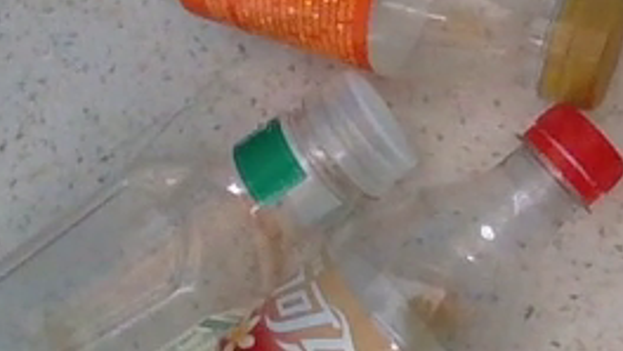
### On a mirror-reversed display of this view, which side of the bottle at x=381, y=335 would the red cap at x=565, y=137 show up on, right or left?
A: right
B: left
B

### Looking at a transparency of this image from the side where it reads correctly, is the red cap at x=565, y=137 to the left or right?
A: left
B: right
B

